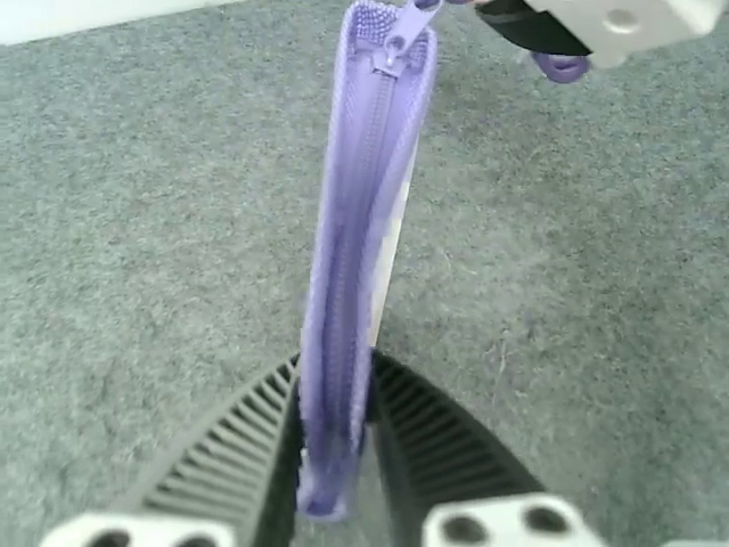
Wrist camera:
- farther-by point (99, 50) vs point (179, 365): 102 millimetres
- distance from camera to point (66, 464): 272 millimetres
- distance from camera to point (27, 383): 287 millimetres
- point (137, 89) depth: 392 millimetres
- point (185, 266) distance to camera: 332 millimetres
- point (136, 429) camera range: 284 millimetres
